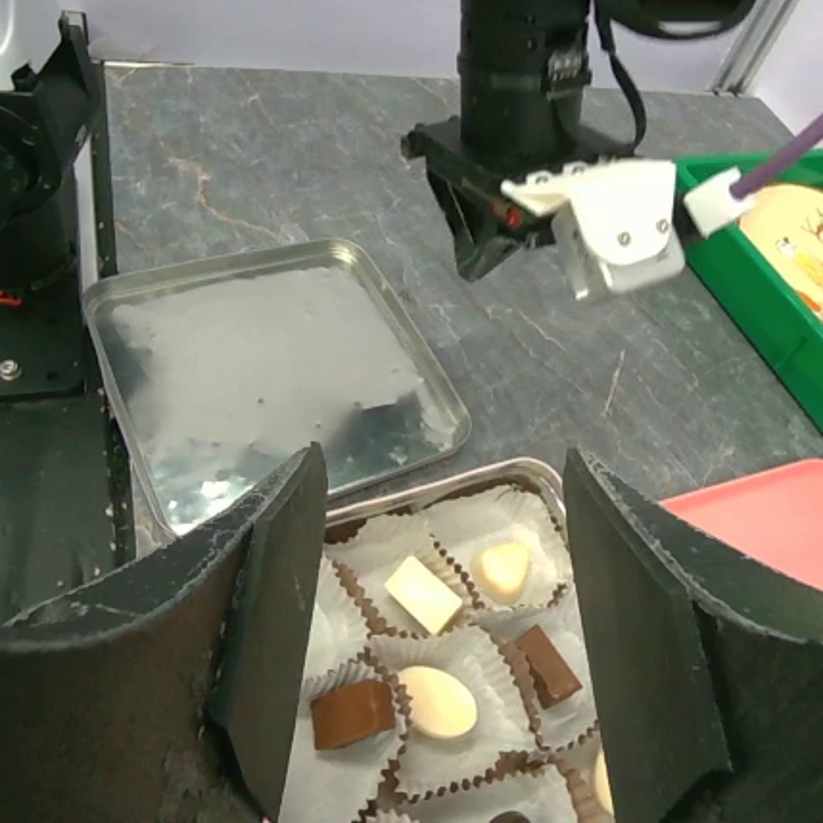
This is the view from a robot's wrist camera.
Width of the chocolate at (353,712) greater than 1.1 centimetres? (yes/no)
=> Yes
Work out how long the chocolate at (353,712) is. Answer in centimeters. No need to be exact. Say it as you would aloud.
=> Four centimetres
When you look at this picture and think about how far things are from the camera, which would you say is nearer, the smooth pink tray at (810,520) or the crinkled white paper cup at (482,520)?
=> The crinkled white paper cup
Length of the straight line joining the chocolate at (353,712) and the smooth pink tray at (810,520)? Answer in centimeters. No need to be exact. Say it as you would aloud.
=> Thirty-two centimetres
